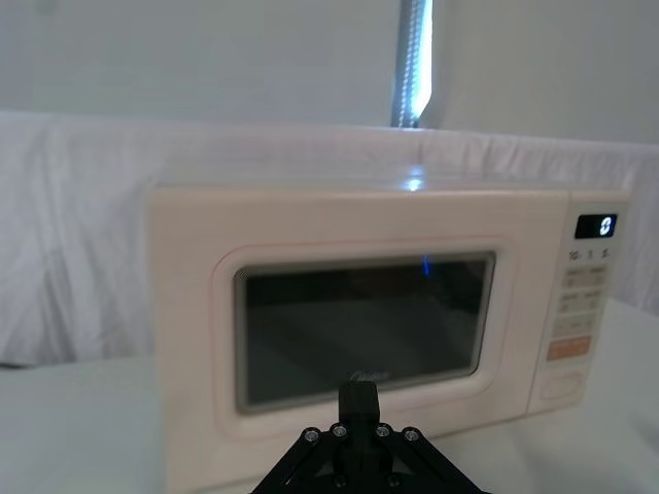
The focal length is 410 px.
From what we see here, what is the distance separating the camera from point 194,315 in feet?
0.90

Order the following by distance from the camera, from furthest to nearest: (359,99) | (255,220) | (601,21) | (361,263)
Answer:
(601,21)
(359,99)
(361,263)
(255,220)

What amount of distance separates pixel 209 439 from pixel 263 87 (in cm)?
67.4

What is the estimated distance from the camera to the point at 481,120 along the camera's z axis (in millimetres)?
960

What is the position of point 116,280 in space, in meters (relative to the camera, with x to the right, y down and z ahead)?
(-0.299, 0.047, 0.562)

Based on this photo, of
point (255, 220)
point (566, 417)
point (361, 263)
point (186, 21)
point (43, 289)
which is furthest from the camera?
point (186, 21)

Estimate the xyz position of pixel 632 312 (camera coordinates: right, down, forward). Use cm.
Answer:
(56.4, 12.4, 76.0)

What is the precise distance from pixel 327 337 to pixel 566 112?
1016mm

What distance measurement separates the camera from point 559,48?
0.97 m

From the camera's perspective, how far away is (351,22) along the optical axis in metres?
0.82

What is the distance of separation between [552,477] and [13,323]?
2.121 ft

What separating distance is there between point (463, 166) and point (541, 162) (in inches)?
6.94

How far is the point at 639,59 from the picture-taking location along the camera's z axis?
106.0cm

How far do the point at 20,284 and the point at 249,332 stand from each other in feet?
1.35

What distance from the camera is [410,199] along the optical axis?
1.008 ft

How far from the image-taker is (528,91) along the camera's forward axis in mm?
979

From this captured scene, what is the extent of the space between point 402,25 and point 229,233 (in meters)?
0.77

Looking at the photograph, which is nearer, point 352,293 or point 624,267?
point 352,293

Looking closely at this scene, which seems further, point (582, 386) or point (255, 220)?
point (582, 386)

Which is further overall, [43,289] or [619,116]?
[619,116]

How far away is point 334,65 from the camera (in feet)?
2.73

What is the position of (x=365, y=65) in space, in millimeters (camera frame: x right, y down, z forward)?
(67, -379, 850)

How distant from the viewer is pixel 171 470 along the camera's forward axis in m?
0.30
